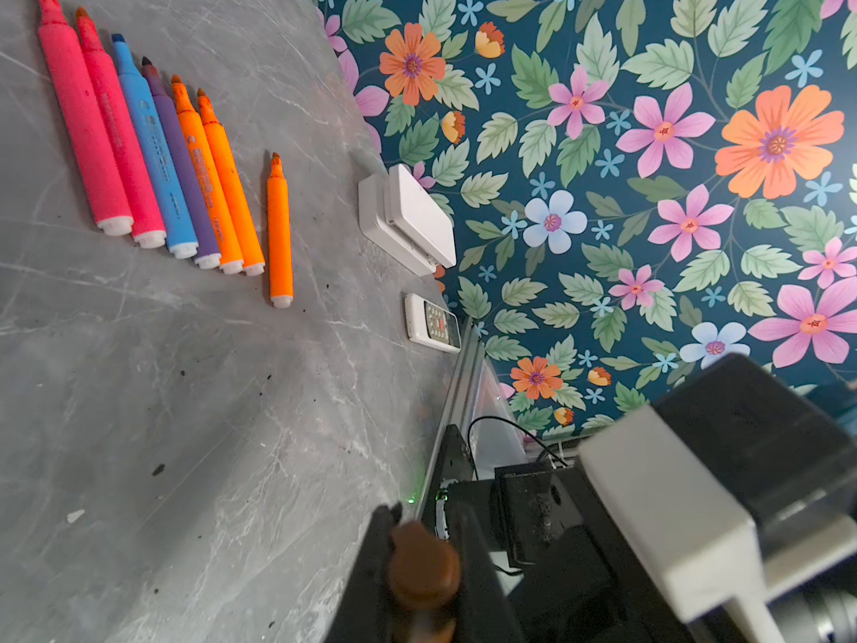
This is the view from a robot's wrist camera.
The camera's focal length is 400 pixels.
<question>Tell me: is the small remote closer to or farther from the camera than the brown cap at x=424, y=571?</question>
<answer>farther</answer>
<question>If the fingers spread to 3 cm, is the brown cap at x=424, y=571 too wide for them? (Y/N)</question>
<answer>N</answer>
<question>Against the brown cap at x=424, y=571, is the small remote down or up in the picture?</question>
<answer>up</answer>
